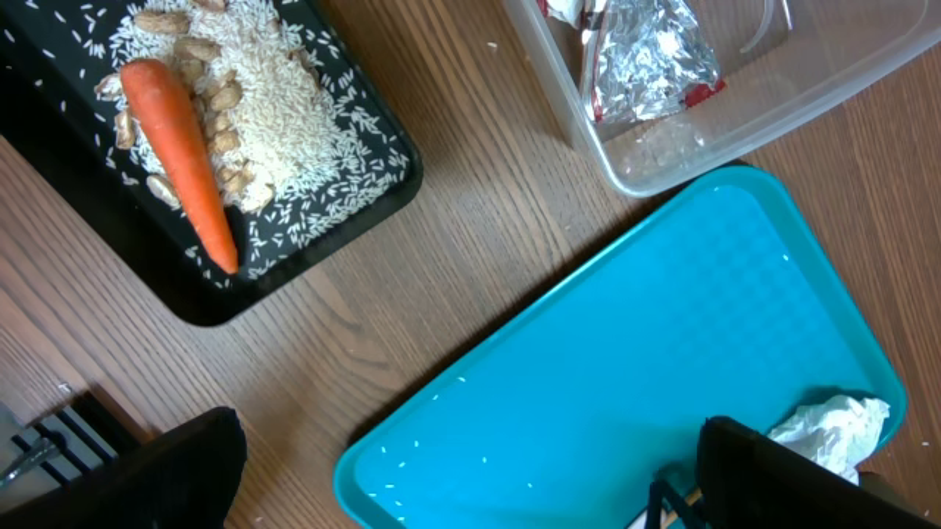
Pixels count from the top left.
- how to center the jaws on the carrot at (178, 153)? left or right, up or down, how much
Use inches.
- 6.7 in left and 0.4 in up
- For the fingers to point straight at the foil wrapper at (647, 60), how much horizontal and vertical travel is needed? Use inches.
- 4.1 in right and 2.3 in up
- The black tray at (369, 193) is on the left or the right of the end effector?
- left
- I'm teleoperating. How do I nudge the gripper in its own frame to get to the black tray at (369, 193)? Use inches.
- 2.7 in left, 1.0 in down and 9.5 in forward
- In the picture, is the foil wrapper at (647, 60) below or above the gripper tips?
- above
